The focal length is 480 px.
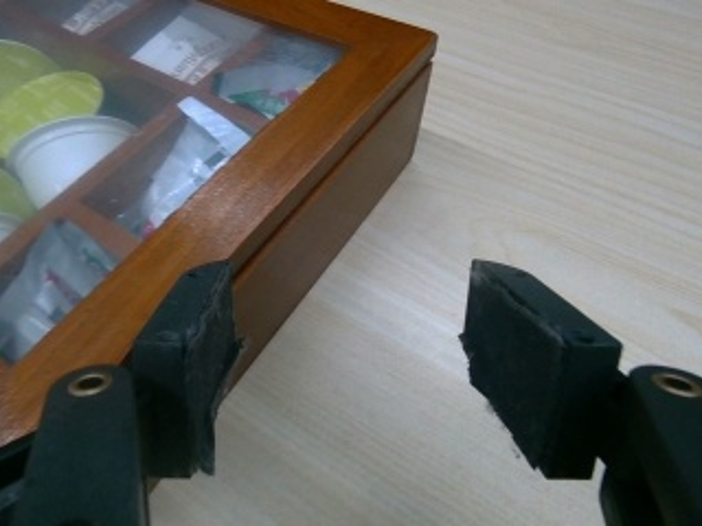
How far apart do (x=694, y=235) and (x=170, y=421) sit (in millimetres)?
229

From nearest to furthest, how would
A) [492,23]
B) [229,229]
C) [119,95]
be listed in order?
1. [229,229]
2. [119,95]
3. [492,23]

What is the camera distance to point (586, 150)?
241 millimetres

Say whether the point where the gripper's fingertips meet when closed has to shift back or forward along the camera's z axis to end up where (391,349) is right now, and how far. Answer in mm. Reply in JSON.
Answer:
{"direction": "forward", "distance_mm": 66}

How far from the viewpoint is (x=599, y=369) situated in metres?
0.069

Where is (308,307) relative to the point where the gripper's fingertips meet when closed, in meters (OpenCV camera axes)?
(-0.016, 0.011, 0.073)

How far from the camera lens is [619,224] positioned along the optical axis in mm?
216

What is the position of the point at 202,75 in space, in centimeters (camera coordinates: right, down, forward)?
(-5.8, -7.3, 18.1)

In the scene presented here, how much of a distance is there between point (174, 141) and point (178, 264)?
0.061m

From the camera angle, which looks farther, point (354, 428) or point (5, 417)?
point (354, 428)

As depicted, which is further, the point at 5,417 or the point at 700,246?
the point at 700,246

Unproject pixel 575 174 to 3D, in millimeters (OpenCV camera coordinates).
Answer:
(104, -42, 232)

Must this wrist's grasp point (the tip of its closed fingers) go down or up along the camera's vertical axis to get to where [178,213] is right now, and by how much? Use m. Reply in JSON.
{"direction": "up", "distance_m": 0.020}

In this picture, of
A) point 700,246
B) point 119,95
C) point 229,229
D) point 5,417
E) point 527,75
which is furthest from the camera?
point 527,75

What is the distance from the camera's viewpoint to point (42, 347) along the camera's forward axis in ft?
0.346

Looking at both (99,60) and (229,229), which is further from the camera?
(99,60)

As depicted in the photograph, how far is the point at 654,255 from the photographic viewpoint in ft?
0.684

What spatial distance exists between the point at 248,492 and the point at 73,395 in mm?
104

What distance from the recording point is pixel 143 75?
18.2 centimetres

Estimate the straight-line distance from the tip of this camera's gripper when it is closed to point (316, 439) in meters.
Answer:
0.071

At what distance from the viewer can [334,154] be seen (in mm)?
150

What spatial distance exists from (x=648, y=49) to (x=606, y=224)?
0.475 feet

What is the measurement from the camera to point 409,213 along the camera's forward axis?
21.4 cm

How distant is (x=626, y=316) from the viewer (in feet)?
0.627

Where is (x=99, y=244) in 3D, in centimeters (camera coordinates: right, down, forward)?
(-7.5, -0.6, 13.6)

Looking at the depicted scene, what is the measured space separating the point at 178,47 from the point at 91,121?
0.051m

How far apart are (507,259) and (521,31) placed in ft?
0.563
